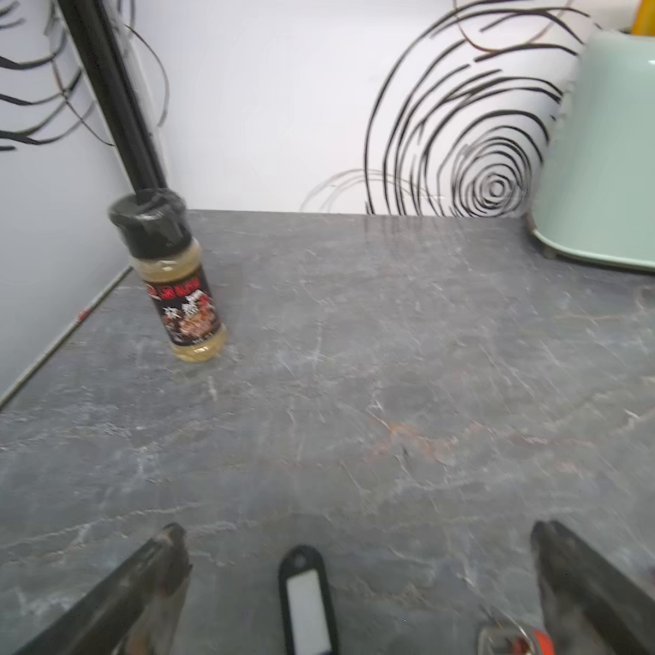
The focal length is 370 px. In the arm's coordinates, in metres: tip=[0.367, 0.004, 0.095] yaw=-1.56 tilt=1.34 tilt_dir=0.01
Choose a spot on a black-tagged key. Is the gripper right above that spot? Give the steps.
Black-tagged key: at (307, 601)
Spot straight below the gripper: (361, 636)
Error right in the picture ≈ -0.024 m
Error up in the picture ≈ 0.011 m
Picture right, in the arm's axes = (cos(yaw), sin(yaw)) = (cos(-1.56), sin(-1.56)) = (0.011, -1.000)
Picture up, in the arm's axes = (-sin(yaw), cos(yaw)) = (1.000, 0.011)
Move = error right * picture right + error up * picture up = -0.024 * (0.011, -1.000) + 0.011 * (1.000, 0.011) = (0.011, 0.024) m
Goal = tip + move = (0.367, 0.004) + (0.011, 0.024) = (0.378, 0.028) m
Length of the move = sqrt(0.011^2 + 0.024^2) = 0.026 m
Lined up (within 0.02 m)? 0.026 >= 0.02, so no
